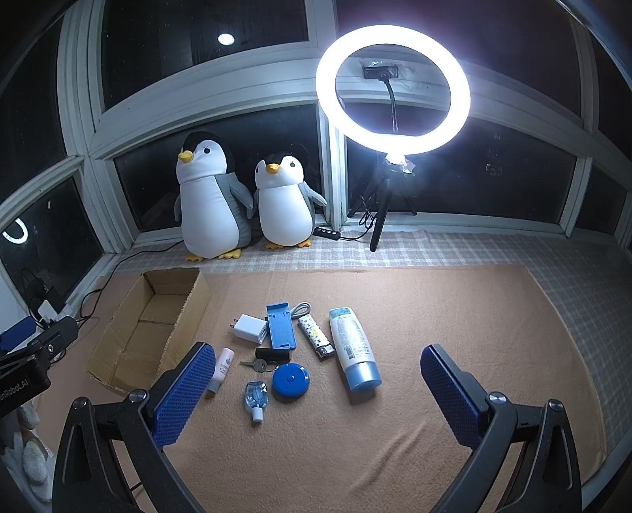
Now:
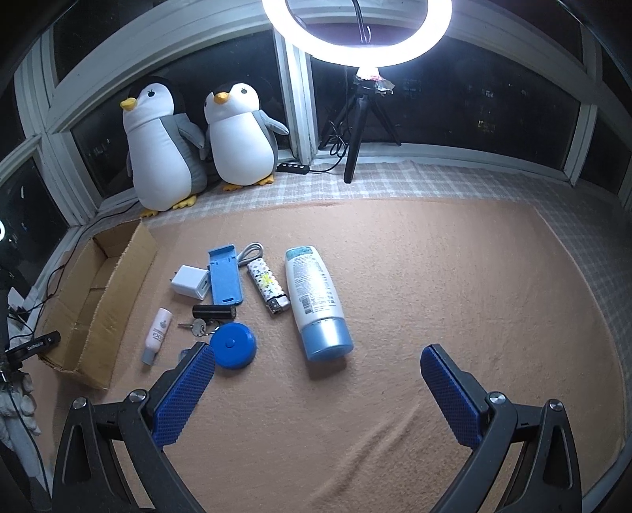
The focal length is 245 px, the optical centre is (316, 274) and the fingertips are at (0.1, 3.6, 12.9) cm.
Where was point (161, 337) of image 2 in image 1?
[226, 371]
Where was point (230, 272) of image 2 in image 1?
[285, 324]
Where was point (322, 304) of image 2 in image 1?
[360, 352]
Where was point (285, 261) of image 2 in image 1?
[329, 319]
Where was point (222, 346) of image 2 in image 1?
[284, 380]
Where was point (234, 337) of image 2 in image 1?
[293, 374]
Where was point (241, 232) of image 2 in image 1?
[288, 290]
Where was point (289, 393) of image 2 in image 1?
[335, 414]
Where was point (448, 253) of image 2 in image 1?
[450, 314]
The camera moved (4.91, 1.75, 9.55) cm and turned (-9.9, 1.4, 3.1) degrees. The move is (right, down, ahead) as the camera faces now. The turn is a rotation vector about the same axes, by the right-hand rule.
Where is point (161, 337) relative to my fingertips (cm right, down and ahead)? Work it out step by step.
In image 1: (226, 371)
Lens distortion: too large to triangulate
Estimated depth ≈ 23.6 cm
Right of the camera ≈ -18.1 cm
Down from the camera ≈ 7.3 cm
Offset = (right, down, depth) - fingertips = (-18.1, 7.3, 23.6) - (0.1, 3.6, 12.9) = (-18.2, 3.7, 10.7) cm
Would closing now pinch that exact spot? no
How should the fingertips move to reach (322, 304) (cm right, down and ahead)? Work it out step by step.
In image 1: (360, 352)
Lens distortion: too large to triangulate
Estimated depth ≈ 22.6 cm
Right of the camera = (x - centre x) * depth / focal length = (322 - 316) * 22.6 / 245 = 0.6 cm
Down from the camera = (y - centre y) * depth / focal length = (304 - 274) * 22.6 / 245 = 2.8 cm
Offset = (right, down, depth) - fingertips = (0.6, 2.8, 22.6) - (0.1, 3.6, 12.9) = (0.5, -0.8, 9.7) cm
Would closing now pinch that exact spot? no
